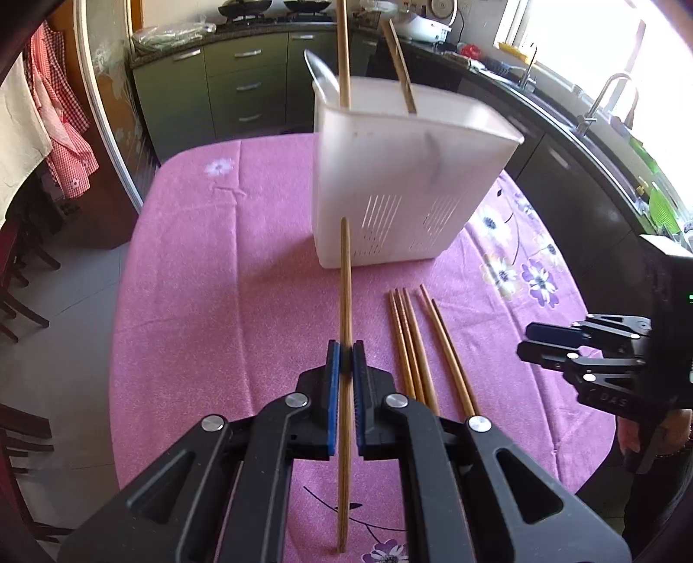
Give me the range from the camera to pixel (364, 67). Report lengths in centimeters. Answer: 116.5
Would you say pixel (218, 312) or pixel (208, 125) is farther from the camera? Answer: pixel (208, 125)
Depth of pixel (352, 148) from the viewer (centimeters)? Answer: 13.3
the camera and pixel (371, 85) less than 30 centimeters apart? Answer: yes
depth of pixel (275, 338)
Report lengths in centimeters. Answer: 21.4
